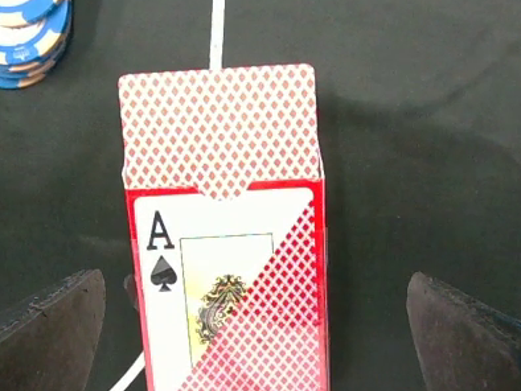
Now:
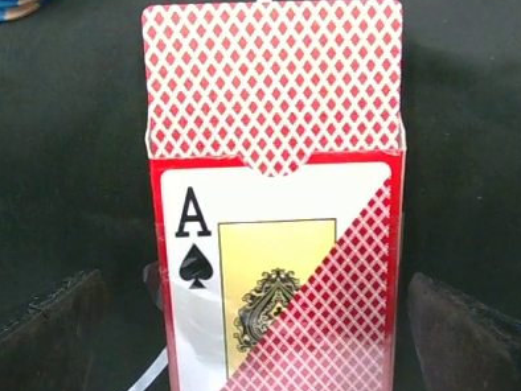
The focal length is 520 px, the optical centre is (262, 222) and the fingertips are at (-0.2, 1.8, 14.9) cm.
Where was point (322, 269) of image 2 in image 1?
[263, 274]
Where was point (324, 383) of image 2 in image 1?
[271, 371]
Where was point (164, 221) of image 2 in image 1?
[138, 237]
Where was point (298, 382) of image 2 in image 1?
[249, 370]
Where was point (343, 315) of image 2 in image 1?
[283, 312]
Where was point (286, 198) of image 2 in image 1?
[232, 218]
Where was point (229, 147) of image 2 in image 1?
[186, 179]
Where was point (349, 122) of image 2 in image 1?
[279, 157]
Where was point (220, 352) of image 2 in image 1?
[185, 344]
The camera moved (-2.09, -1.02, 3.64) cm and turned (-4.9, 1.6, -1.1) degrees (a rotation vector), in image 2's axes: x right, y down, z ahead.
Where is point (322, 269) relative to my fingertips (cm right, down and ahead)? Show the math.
Same point in image 1: (263, 274)
Lens distortion: small
Corrected for the turn = (263, 274) rotated by (4.9, -1.6, 1.1) degrees = (248, 229)
Disparity in x = 248 - 322 = -74 px
Pixels from centre = 248 - 262 = -14 px
Depth = (focal length * move right - pixels from centre * move ahead) / disparity = (520 * (-2.09) - (-14) * 3.64) / (-74) = (-1086.8 - (-50.96)) / (-74) = -1035.84 / (-74) = 14.0 cm
Right of the camera = (x - centre x) * depth / focal length = (322 - 262) * 14.0 / 520 = 1.6 cm
Down from the camera = (y - centre y) * depth / focal length = (269 - 222) * 14.0 / 520 = 1.3 cm
Offset = (right, down, depth) - fingertips = (1.6, 1.3, 14.0) - (-0.2, 1.8, 14.9) = (1.8, -0.5, -0.9) cm
If I closed now, would that point be between the fingertips? yes
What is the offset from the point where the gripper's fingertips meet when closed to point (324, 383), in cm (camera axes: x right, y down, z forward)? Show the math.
Same point in image 1: (271, 371)
Lens distortion: small
Corrected for the turn = (271, 371) rotated by (4.9, -1.6, 1.1) degrees = (254, 324)
Disparity in x = 254 - 324 = -70 px
Pixels from centre = 254 - 262 = -8 px
Depth = (focal length * move right - pixels from centre * move ahead) / disparity = (520 * (-2.09) - (-8) * 3.64) / (-70) = (-1086.8 - (-29.12)) / (-70) = -1057.68 / (-70) = 15.1 cm
Right of the camera = (x - centre x) * depth / focal length = (324 - 262) * 15.1 / 520 = 1.8 cm
Down from the camera = (y - centre y) * depth / focal length = (383 - 222) * 15.1 / 520 = 4.7 cm
Offset = (right, down, depth) - fingertips = (1.8, 4.7, 15.1) - (-0.2, 1.8, 14.9) = (2.0, 2.9, 0.2) cm
If I closed now, would that point be between the fingertips? no
